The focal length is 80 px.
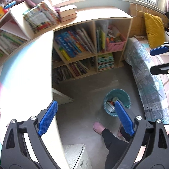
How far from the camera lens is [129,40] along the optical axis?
623 millimetres

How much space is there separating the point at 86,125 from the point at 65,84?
0.57 metres

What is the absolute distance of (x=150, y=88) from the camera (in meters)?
0.53

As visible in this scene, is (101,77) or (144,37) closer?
(144,37)

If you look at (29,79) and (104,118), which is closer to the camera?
(29,79)

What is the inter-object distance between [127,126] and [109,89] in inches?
35.42

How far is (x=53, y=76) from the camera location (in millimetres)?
854

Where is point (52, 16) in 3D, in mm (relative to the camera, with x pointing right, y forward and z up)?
(-198, 321, 407)

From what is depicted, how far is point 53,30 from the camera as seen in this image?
0.36 meters

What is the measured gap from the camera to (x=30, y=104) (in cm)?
21.3

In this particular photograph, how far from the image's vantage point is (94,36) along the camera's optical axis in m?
0.47

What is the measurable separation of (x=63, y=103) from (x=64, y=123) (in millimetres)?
245

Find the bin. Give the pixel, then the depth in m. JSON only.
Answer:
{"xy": [120, 95], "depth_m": 0.715}

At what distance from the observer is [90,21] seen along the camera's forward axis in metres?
0.36

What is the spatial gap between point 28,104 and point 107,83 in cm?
89.0

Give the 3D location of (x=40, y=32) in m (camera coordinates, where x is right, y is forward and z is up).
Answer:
(-0.288, 0.381, 0.328)

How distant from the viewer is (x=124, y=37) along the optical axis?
54.5 cm

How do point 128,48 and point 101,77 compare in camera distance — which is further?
point 101,77
